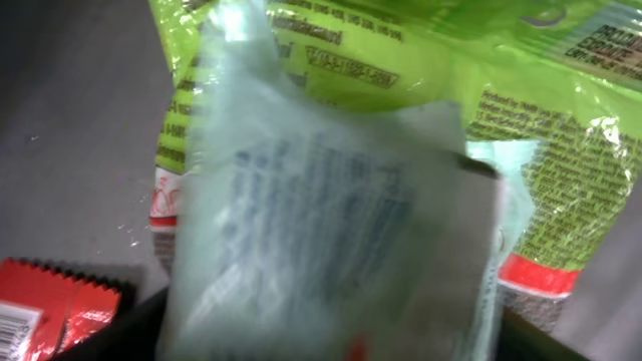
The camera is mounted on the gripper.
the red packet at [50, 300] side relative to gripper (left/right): left
